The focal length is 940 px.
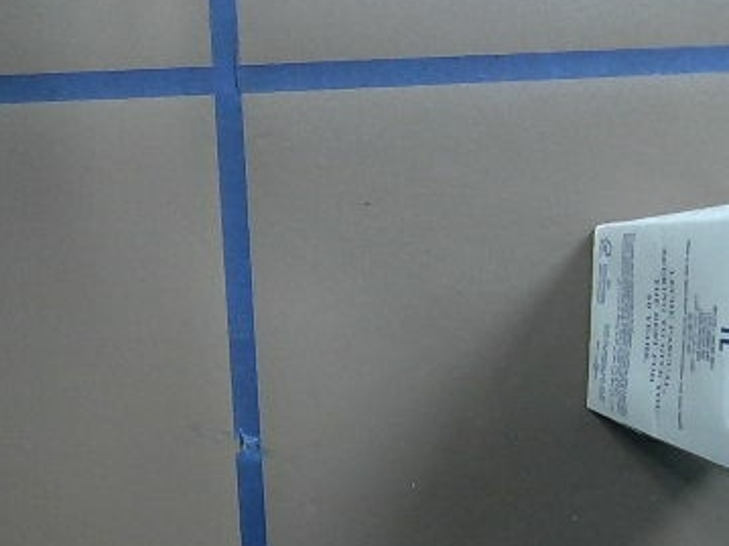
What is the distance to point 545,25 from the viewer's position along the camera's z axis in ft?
1.171

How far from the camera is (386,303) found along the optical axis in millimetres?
353

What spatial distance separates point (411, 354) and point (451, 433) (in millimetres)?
34

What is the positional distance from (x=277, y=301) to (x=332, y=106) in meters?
0.073

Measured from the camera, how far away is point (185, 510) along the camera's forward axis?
0.345 meters

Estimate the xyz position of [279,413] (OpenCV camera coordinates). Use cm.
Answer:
(-3.2, 5.2, 34.9)

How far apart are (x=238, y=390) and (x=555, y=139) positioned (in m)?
0.149

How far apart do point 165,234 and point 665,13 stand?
0.199 meters

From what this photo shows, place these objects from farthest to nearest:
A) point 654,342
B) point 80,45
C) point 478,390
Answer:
point 478,390, point 80,45, point 654,342

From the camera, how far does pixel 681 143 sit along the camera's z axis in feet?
1.199

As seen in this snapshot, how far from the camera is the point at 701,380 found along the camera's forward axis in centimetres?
28.1

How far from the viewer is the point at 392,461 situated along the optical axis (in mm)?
355

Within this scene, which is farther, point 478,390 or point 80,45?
point 478,390

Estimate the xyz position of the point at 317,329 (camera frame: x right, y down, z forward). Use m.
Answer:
(-0.017, 0.021, 0.350)

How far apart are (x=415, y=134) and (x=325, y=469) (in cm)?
12.8

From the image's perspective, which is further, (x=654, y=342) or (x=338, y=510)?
(x=338, y=510)

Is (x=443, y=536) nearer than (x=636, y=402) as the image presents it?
No

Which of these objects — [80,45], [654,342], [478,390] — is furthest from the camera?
[478,390]

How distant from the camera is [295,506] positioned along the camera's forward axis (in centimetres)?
35.1

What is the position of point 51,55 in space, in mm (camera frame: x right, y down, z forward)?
(-110, -77, 333)

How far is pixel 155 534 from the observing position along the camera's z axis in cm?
34.4

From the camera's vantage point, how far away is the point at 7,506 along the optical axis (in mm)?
336

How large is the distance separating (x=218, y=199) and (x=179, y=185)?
0.58 inches
